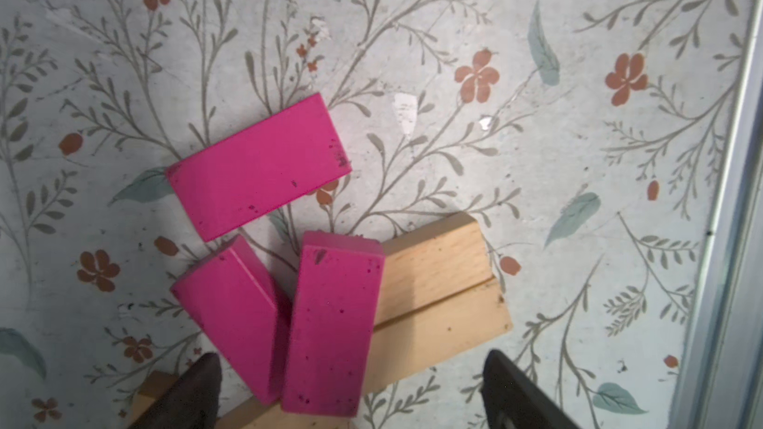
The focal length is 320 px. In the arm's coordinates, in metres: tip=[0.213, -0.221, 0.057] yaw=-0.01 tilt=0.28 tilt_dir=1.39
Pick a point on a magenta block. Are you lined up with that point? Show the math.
Magenta block: pixel (342, 262)
Spot straight below the gripper: (348, 335)
Offset right in the image ≈ -0.002 m
Offset up in the image ≈ 0.025 m
Image right, in the arm's axes = (cos(yaw), sin(yaw)) = (cos(-0.01), sin(-0.01)) = (1.000, -0.010)
Image up, in the arm's axes = (-sin(yaw), cos(yaw)) = (0.010, 1.000)
Move = offset right × image right + offset up × image up = -0.002 × (1.000, -0.010) + 0.025 × (0.010, 1.000) = (-0.002, 0.025) m
Target = tip + move = (0.213, -0.221) + (-0.002, 0.025) = (0.211, -0.196) m
Distance to move = √((-0.002)² + 0.025²) = 0.025 m
Lined up (within 0.02 m)? 0.025 ≥ 0.02, so no
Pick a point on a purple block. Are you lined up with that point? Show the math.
Purple block: pixel (277, 161)
Spot straight below the gripper: (348, 335)
Offset right in the image ≈ -0.025 m
Offset up in the image ≈ 0.056 m
Image right, in the arm's axes = (cos(yaw), sin(yaw)) = (cos(-0.01), sin(-0.01)) = (1.000, -0.010)
Image up, in the arm's axes = (-sin(yaw), cos(yaw)) = (0.010, 1.000)
Move = offset right × image right + offset up × image up = -0.025 × (1.000, -0.010) + 0.056 × (0.010, 1.000) = (-0.024, 0.056) m
Target = tip + move = (0.213, -0.221) + (-0.024, 0.056) = (0.189, -0.165) m
Distance to move = √((-0.024)² + 0.056²) = 0.061 m
Lined up (within 0.02 m)? 0.061 ≥ 0.02, so no
